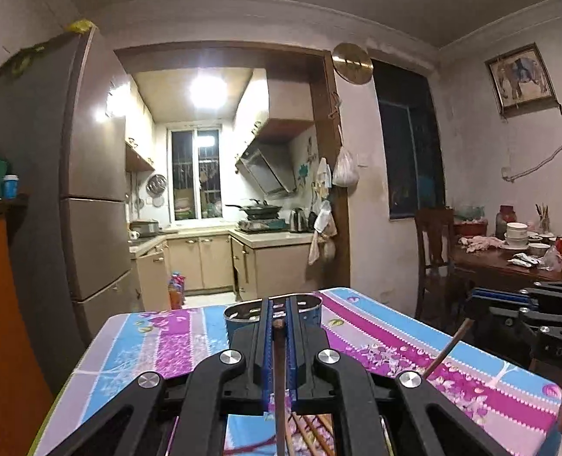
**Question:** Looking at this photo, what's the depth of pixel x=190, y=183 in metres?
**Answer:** Its depth is about 3.57 m.

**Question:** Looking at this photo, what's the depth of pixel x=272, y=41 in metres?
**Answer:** Its depth is about 1.48 m.

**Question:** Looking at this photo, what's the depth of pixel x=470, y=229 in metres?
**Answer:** Its depth is about 1.75 m.

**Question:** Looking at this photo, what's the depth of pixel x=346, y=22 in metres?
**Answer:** Its depth is about 1.59 m.

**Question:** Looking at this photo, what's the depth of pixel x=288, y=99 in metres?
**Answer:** Its depth is about 1.83 m.

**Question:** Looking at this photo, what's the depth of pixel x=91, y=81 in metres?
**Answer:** Its depth is about 0.71 m.

